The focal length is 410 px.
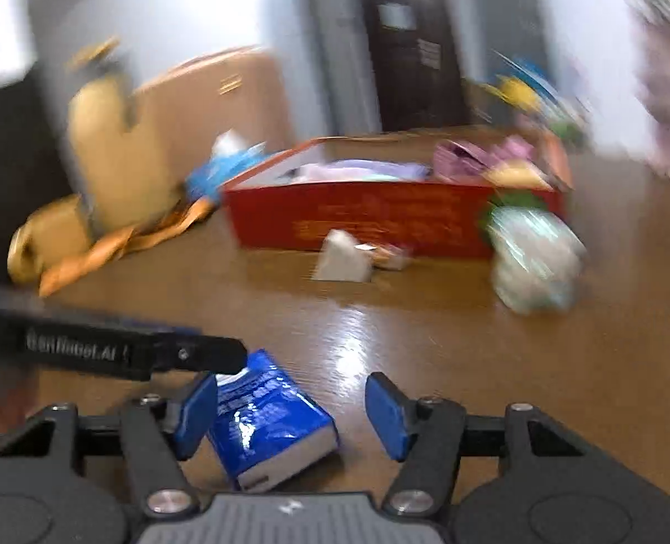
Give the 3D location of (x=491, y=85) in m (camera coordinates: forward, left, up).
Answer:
(2.592, -1.145, 1.330)

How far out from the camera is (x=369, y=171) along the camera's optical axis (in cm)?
45.5

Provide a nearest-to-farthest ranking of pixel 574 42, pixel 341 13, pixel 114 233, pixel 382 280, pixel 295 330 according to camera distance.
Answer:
pixel 295 330
pixel 382 280
pixel 114 233
pixel 574 42
pixel 341 13

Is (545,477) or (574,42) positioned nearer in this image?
(545,477)

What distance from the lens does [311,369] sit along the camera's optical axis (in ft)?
0.798

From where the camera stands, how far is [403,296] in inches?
11.76

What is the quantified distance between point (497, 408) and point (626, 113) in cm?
145.6

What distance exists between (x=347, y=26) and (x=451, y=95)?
140.9 cm

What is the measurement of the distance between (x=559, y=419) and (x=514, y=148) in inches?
13.38

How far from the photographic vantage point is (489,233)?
12.10 inches

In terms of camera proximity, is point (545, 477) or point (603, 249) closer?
point (545, 477)

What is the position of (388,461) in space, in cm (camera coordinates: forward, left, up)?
(17.5, -2.6, -8.6)

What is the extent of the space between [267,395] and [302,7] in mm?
3810

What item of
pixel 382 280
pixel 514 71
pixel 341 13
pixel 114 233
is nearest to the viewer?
pixel 382 280

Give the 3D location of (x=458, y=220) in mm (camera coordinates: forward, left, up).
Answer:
(313, -98, 41)

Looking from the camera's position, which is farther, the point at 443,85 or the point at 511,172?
the point at 443,85

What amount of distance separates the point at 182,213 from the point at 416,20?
4504 mm

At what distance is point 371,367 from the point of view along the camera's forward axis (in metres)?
0.236

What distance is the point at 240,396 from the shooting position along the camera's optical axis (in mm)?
159

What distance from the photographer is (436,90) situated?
14.081 feet

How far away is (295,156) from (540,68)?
277.3 cm

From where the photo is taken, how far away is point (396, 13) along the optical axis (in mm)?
3971

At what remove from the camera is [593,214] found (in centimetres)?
37.0
